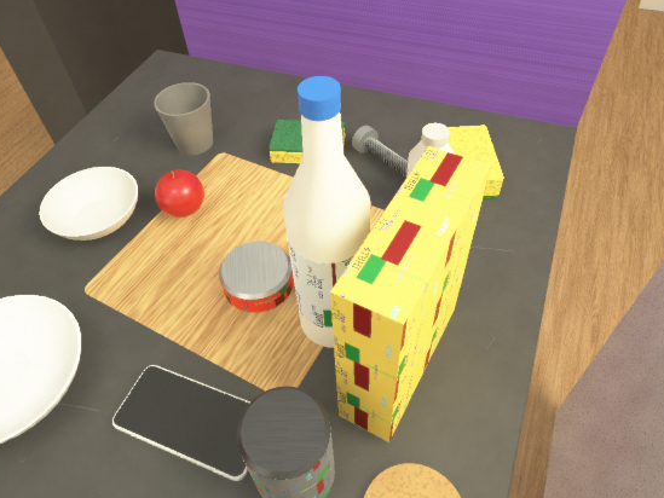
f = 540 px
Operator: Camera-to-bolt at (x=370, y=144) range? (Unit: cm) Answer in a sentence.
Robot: The camera is separated from the bolt at (x=370, y=144) by 75.9 centimetres.
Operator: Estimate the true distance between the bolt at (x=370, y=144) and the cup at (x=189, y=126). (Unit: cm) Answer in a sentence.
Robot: The Euclidean distance from the bolt at (x=370, y=144) to the cup at (x=189, y=126) measures 25.7 centimetres.
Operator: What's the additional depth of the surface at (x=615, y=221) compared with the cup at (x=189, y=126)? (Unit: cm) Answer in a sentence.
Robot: Subtracting the depth of the cup at (x=189, y=126) from that of the surface at (x=615, y=221) gives 109.8 centimetres.
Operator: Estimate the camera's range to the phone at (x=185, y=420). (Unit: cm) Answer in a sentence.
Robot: In camera coordinates, the phone at (x=185, y=420) has a depth of 52.9 centimetres.
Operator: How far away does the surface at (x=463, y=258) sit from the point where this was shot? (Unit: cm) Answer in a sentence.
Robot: In this image, the depth of the surface at (x=463, y=258) is roughly 50.9 centimetres.
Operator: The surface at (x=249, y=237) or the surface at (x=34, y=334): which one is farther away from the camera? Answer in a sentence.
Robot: Depth comparison of the surface at (x=249, y=237) and the surface at (x=34, y=334): the farther is the surface at (x=249, y=237).
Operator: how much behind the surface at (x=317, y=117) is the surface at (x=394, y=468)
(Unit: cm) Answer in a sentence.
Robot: Behind the surface at (x=317, y=117), at a greater camera distance, sits the surface at (x=394, y=468), by 12.2 centimetres.
